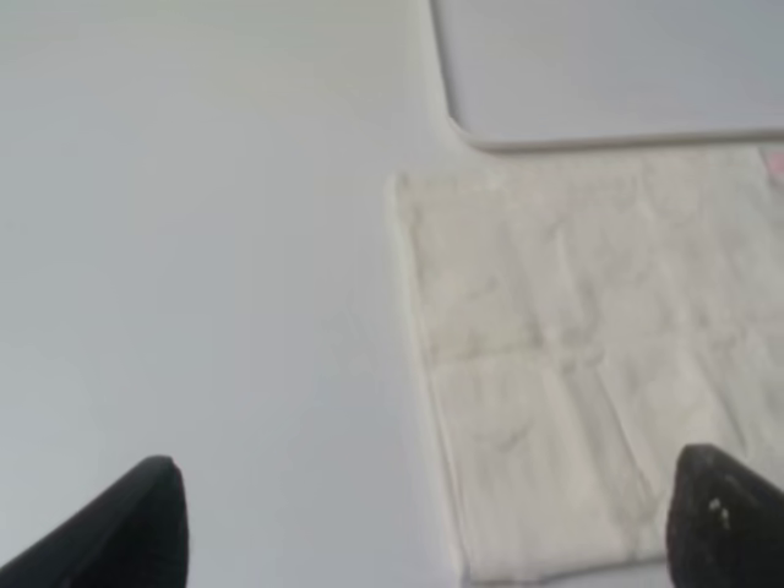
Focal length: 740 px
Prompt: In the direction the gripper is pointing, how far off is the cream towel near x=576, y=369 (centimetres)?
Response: 25.8 cm

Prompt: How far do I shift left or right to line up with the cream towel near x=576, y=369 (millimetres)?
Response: right by 96 mm

